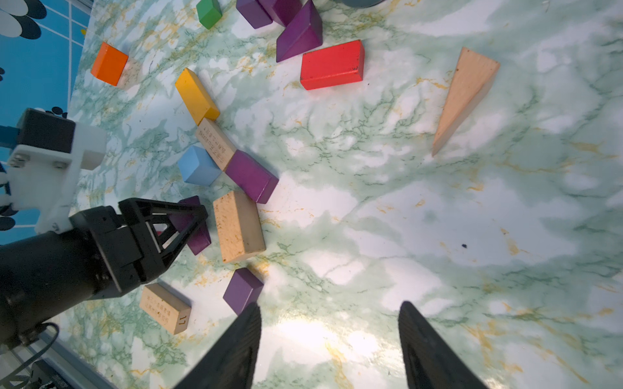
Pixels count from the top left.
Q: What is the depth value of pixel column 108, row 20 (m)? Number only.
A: 0.450
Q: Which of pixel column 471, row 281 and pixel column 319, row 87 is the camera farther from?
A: pixel column 319, row 87
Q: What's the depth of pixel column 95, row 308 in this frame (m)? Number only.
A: 0.325
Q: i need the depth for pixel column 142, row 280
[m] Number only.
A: 0.179
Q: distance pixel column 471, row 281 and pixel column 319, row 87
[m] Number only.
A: 0.200
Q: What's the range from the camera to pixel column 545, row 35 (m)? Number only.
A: 0.152
